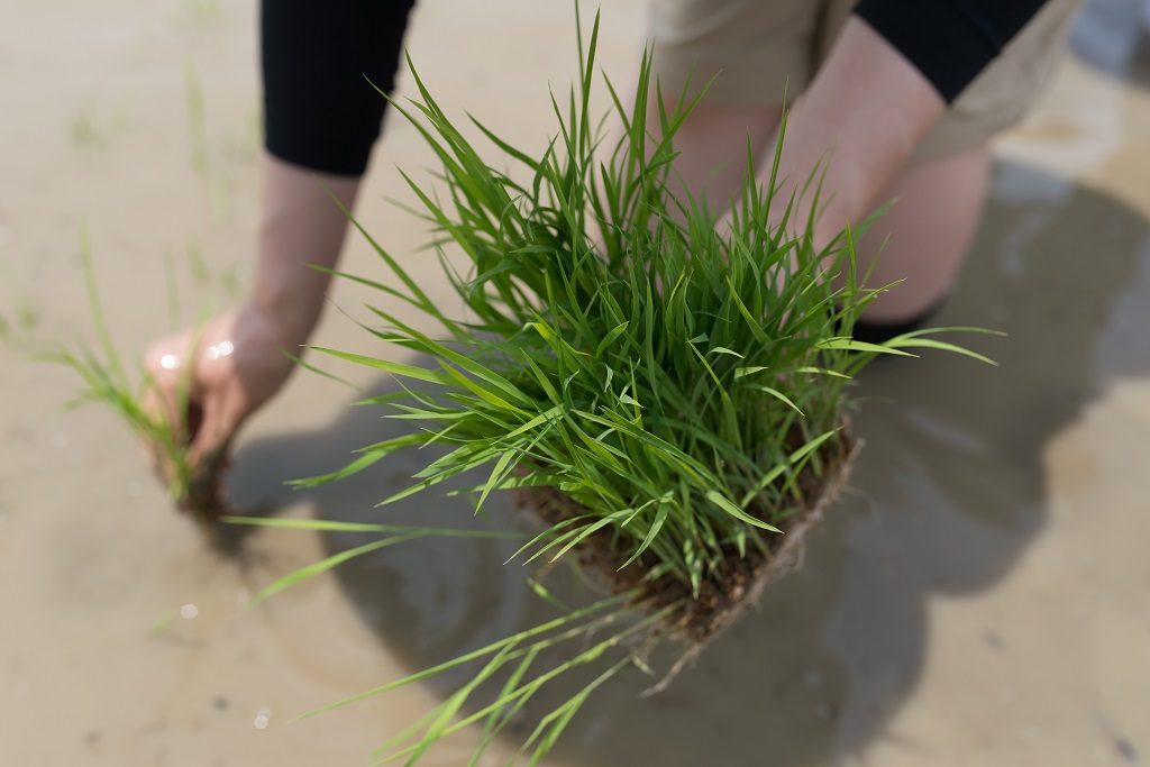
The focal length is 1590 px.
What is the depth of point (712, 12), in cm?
107.9
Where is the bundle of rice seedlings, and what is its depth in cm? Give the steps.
Pixel: (140, 414)
Edge pixels: (81, 237), (217, 520)
Size in pixels = √((217 − 81)² + (520 − 237)²) = 314 px
Real size ≈ 20.0 cm
Depth = focal length × real size / size in pixels = 1590 × 20.0 / 314 = 101.3 cm
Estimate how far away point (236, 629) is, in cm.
99.3
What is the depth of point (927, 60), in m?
0.88
